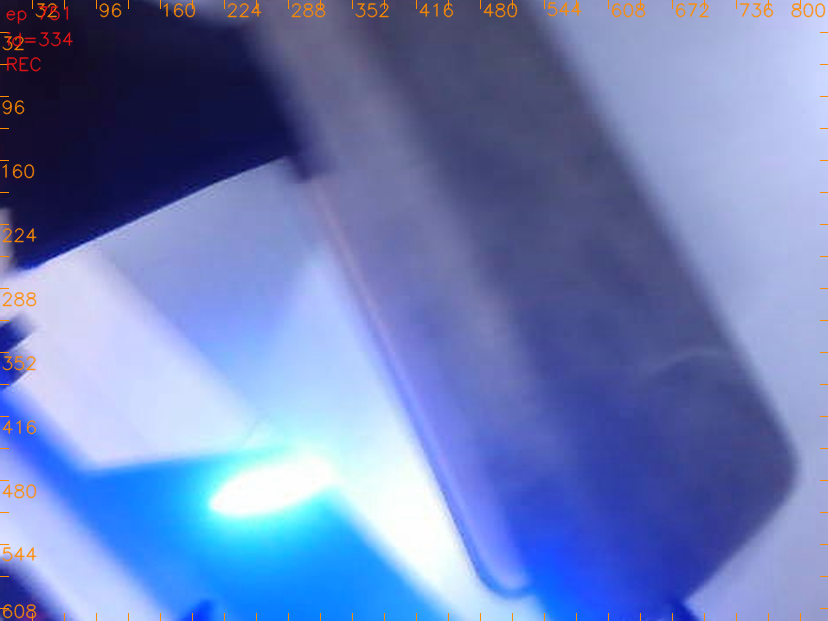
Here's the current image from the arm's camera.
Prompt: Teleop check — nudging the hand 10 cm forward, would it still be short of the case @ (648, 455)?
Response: no

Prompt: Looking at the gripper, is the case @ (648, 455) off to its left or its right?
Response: right

